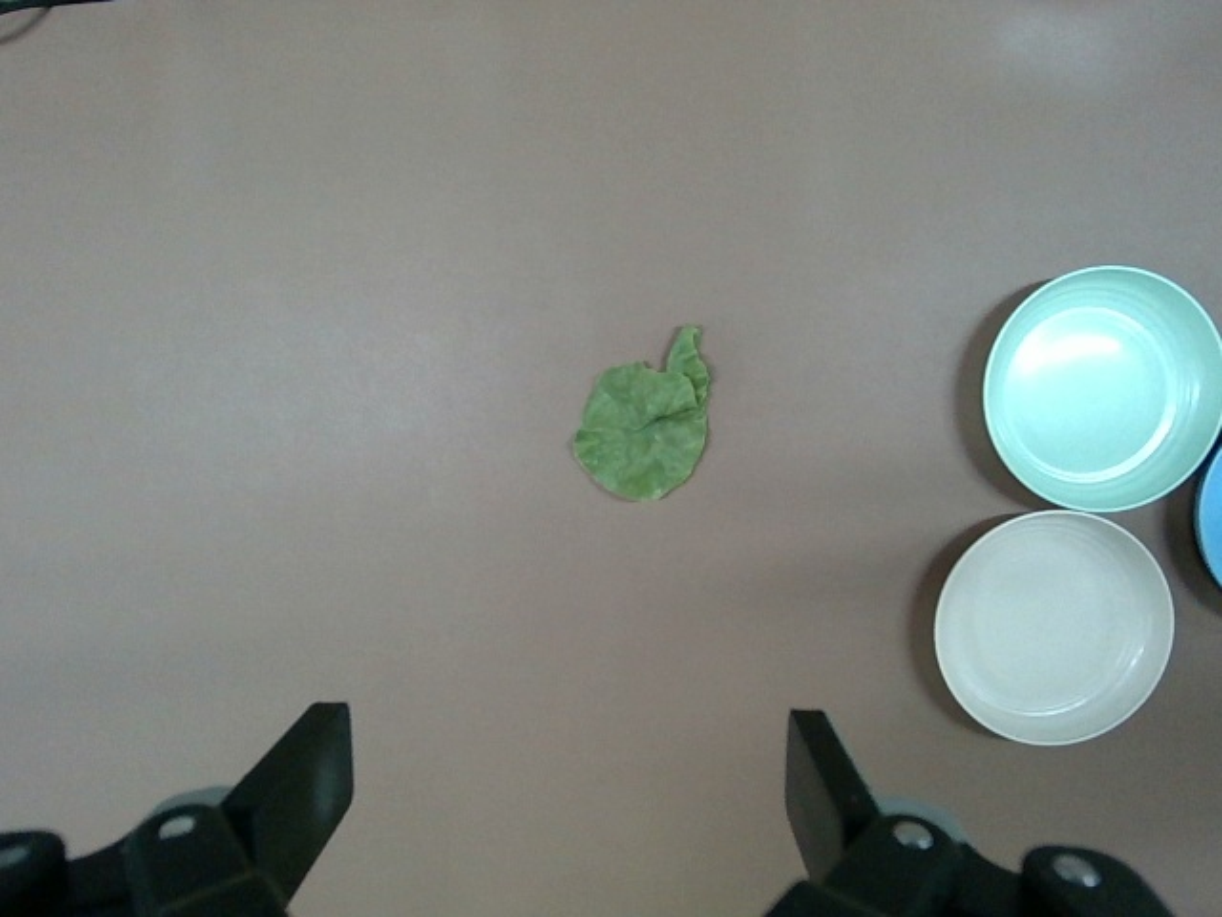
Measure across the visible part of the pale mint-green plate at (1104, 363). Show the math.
Physical size ≈ 19.8 cm
Edges: (1102, 266), (1102, 511)
Size in the image = 511 - 266 = 245 px
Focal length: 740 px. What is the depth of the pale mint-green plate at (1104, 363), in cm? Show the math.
Distance = focal length * physical size / size in the image = 740 * 19.8 / 245 = 59.8 cm
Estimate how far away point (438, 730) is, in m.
0.63
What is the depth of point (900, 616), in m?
0.63
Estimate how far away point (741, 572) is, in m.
0.63
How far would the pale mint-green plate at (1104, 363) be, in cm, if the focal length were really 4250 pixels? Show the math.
Distance = focal length * physical size / size in the image = 4250 * 19.8 / 245 = 343.5 cm
